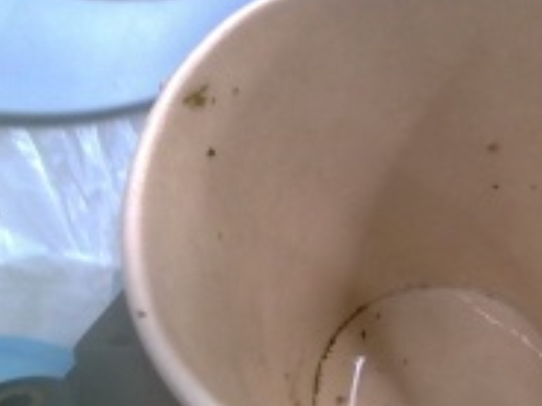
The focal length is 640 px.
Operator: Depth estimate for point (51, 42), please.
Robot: 16.5 centimetres
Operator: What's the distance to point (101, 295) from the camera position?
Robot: 17.3 centimetres
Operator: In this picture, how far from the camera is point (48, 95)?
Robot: 16.1 centimetres
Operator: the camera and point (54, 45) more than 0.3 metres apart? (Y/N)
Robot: N
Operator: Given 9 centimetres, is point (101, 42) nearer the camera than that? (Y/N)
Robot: N
